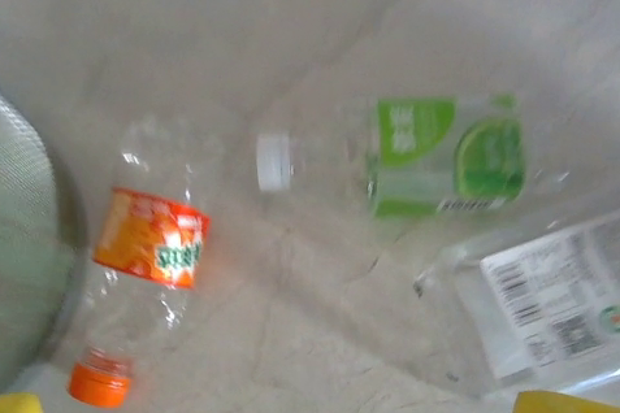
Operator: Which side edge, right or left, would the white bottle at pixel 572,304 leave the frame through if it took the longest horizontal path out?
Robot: left
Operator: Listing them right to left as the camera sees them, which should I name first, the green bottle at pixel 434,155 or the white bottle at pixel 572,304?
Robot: the white bottle
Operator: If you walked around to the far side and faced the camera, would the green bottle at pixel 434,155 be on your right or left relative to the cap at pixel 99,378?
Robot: left
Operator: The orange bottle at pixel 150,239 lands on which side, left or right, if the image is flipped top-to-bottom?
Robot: left
